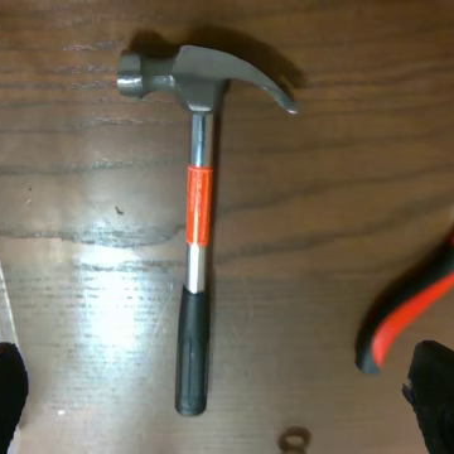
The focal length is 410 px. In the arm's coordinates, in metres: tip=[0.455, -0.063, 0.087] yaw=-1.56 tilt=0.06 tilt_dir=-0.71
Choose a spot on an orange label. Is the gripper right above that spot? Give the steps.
Orange label: pixel (201, 174)
Spot straight below the gripper: (202, 232)
Gap right in the picture ≈ 0.000 m
Gap up in the picture ≈ 0.026 m
Picture right, in the arm's axes = (cos(yaw), sin(yaw)) = (cos(-1.56), sin(-1.56)) = (0.011, -1.000)
Picture up, in the arm's axes = (-sin(yaw), cos(yaw)) = (1.000, 0.011)
Move = gap right * picture right + gap up * picture up = 0.000 * (0.011, -1.000) + 0.026 * (1.000, 0.011) = (0.026, 0.000) m
Target = tip + move = (0.455, -0.063) + (0.026, 0.000) = (0.481, -0.063) m
Distance to move = sqrt(0.026^2 + 0.000^2) = 0.026 m
Lined up (within 0.02 m)? 0.026 >= 0.02, so no
